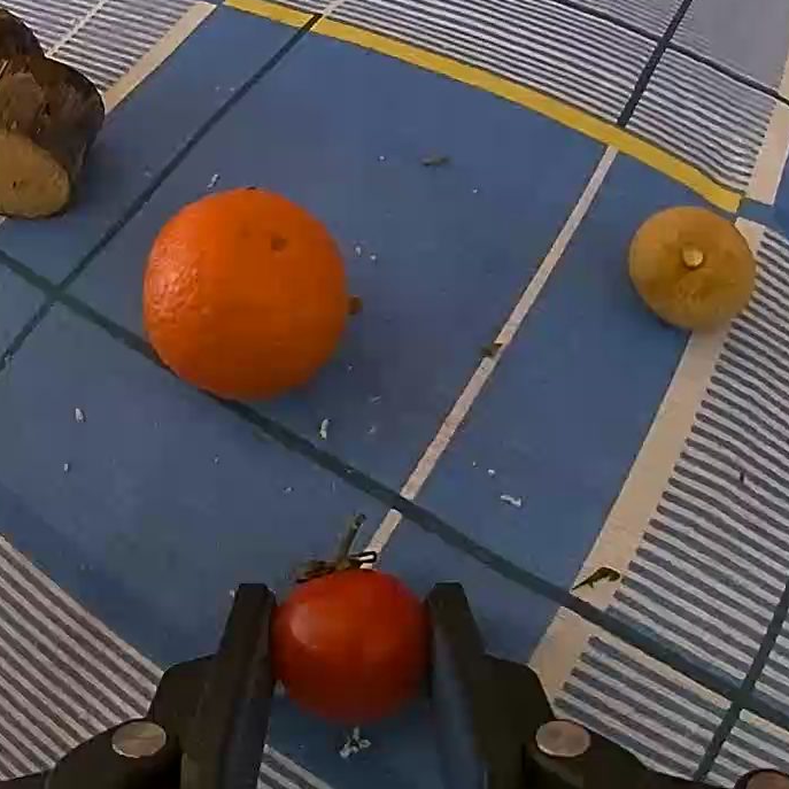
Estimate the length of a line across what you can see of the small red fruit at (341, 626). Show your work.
Physical size ≈ 2.8 cm
Opposite edges: (296, 576), (408, 701)
Size in the image = √((408 - 296)² + (701 - 576)²) = 168 px
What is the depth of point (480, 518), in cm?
13.0
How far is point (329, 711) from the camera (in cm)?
10.8
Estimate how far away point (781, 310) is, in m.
0.140
